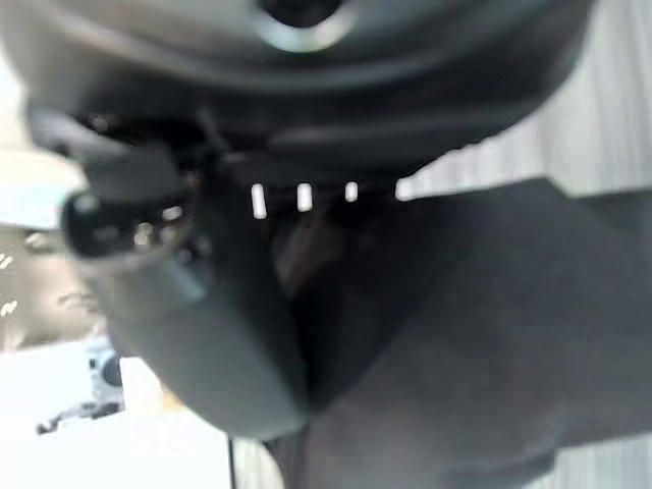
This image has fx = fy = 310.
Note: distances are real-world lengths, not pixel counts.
distance from the point at (423,373) to the point at (438,297) is roughly 1.9 cm
distance from the point at (484,308) to the point at (334,187) is roughly 5.2 cm
distance from the point at (174,357) to the point at (479,198) is roughly 8.8 cm
As for the point at (466,403) and the point at (334,187), the farther away is the point at (334,187).
